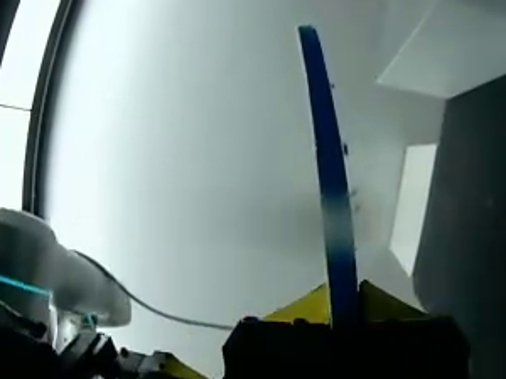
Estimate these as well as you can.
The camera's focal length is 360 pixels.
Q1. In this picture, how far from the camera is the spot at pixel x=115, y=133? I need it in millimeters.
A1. Somewhere near 1639 mm.

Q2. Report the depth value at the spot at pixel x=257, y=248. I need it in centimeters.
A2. The spot at pixel x=257, y=248 sits about 156.7 cm away.

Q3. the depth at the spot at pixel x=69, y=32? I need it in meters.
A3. About 1.674 m from the camera.

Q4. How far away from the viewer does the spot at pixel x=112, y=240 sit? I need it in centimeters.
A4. It's 169.7 cm away.

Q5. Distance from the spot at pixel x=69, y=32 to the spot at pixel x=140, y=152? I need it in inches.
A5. It's about 33.5 in.

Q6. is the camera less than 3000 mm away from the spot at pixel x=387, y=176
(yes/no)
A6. Yes

